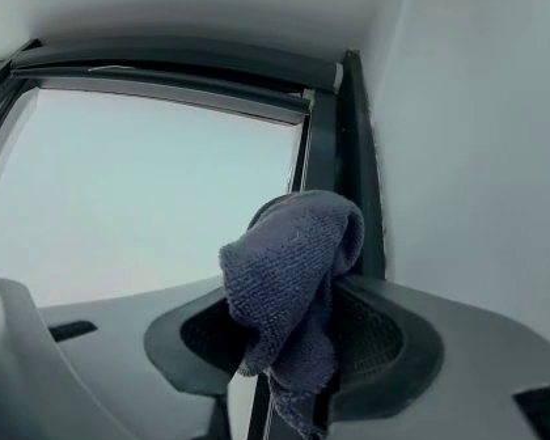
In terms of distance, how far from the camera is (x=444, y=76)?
0.261 feet

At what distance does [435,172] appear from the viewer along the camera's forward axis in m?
0.095

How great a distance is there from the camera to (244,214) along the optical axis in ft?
1.004

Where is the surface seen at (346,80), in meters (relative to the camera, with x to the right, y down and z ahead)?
(0.100, -0.198, 0.226)

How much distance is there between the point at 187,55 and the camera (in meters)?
0.220

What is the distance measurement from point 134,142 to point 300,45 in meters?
0.355

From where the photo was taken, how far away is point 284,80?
23.0 centimetres

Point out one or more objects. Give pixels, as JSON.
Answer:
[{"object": "cloth", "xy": [290, 269]}]

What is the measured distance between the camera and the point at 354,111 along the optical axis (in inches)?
7.58

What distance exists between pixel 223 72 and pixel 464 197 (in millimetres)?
307

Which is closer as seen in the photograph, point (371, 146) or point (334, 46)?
point (371, 146)

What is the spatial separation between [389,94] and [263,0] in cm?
27.9

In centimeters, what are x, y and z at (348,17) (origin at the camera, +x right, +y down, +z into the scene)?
(11.4, -32.6, 20.3)

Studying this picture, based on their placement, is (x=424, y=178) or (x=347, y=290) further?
(x=424, y=178)

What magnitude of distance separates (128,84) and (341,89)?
0.400 metres

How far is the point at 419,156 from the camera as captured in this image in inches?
4.35

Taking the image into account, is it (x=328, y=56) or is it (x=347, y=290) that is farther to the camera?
(x=328, y=56)

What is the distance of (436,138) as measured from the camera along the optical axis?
93 mm
